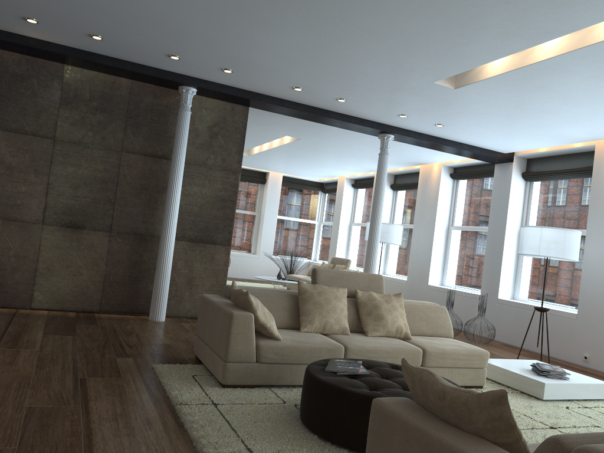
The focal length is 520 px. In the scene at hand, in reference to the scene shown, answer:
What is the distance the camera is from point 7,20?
521 cm

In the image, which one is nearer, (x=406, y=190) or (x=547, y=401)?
(x=547, y=401)

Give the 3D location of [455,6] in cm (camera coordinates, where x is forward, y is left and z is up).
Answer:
(378, -111, 159)

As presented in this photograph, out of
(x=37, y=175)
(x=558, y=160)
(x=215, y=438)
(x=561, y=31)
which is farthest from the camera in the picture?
(x=558, y=160)

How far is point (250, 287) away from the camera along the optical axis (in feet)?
15.7

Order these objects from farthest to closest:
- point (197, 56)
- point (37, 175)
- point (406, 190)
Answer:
point (406, 190), point (37, 175), point (197, 56)

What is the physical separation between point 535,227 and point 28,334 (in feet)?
18.7

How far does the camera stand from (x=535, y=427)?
3.87m

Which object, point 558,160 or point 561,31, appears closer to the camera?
point 561,31

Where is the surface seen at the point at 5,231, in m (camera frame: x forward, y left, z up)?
(5.95, 3.38, -0.06)

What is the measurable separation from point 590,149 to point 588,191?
0.60 metres

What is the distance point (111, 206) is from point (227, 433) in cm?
415

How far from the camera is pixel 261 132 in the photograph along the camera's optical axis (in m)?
9.16

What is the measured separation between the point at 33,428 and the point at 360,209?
1121 centimetres

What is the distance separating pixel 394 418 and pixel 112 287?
523 centimetres

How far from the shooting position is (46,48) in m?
5.69

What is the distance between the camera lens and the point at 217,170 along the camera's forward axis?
6.93 meters

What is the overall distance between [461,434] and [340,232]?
469 inches

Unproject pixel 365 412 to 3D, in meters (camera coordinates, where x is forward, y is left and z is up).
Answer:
(2.94, -0.36, -1.04)

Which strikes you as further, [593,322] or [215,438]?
[593,322]

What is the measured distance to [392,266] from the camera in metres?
11.8

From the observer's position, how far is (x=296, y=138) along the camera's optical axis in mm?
9506

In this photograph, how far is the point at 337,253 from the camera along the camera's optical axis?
44.7ft
